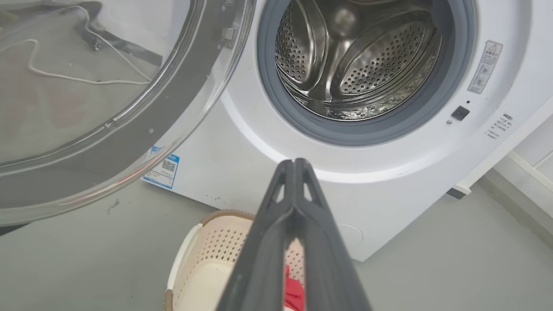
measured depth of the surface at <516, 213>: 143.1 cm
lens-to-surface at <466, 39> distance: 38.2 cm
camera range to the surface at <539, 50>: 35.4 cm
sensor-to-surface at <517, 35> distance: 35.8 cm
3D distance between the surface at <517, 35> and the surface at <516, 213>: 158.7 cm
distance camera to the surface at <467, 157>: 47.8 cm
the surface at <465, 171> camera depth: 49.4 cm
